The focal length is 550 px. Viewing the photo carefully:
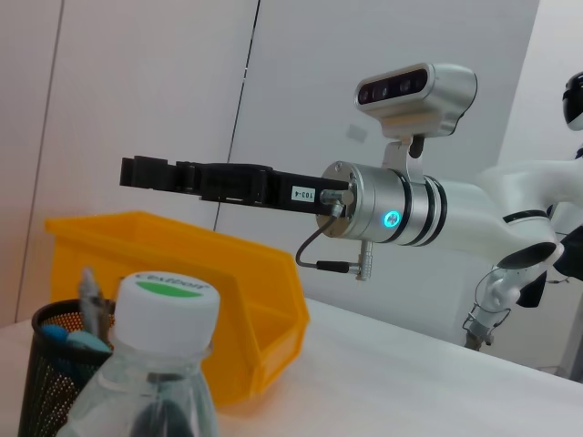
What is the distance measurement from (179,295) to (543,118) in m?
2.37

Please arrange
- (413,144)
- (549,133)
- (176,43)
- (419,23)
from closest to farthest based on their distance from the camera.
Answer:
(413,144) → (176,43) → (419,23) → (549,133)

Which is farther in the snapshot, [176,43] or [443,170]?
[443,170]

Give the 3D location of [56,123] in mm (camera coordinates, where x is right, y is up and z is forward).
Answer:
(-219, 94, 536)

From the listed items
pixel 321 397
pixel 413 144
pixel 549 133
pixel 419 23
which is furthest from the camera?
pixel 549 133

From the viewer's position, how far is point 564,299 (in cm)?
224.3

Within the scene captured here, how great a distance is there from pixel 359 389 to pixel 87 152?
37.4 cm

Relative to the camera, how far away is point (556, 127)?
223.6cm

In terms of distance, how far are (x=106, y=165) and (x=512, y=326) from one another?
2102 millimetres

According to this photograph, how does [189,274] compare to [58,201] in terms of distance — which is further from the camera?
[58,201]

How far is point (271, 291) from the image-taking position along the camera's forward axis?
55.8 centimetres

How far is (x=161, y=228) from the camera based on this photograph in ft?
1.93

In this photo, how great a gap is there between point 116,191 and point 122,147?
0.05 metres

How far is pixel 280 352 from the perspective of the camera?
48.5 centimetres

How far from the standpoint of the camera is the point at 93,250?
18.34 inches

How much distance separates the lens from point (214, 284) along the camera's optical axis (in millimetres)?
434

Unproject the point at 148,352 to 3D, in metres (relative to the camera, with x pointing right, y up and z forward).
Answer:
(-0.042, -0.040, 0.169)

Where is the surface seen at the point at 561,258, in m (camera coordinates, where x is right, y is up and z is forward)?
(0.920, -0.124, 1.870)

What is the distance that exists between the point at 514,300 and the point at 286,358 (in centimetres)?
157.3

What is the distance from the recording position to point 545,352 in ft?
7.47

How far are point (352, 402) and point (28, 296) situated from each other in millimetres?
335

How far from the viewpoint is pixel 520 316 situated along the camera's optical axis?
2304 millimetres

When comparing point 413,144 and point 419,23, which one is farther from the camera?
point 419,23
